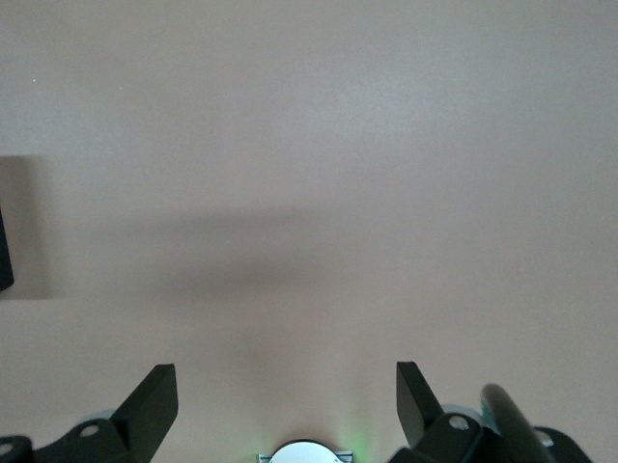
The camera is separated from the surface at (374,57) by 572 millimetres.
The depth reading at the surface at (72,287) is 665 millimetres.
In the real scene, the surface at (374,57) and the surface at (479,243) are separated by 348 millimetres, point to point.
